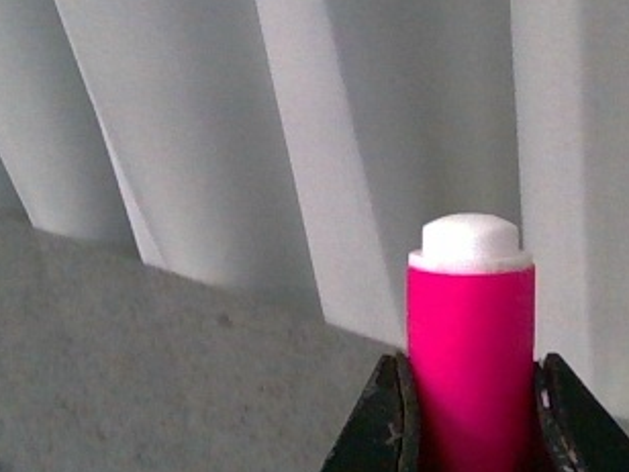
Q: Do you have the pink pen in sight? Answer in JSON.
A: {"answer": true}
Q: I want to know how far point x=131, y=15 is from point x=101, y=272. Report lengths in cm. Answer in JSON.
A: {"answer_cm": 21.0}
Q: In this picture, how far from the camera is point x=56, y=448 in cm? Answer in JSON.
A: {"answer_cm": 45.0}
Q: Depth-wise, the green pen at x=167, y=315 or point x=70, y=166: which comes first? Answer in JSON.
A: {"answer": null}
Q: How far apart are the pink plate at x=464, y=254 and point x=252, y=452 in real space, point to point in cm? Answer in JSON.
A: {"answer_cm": null}
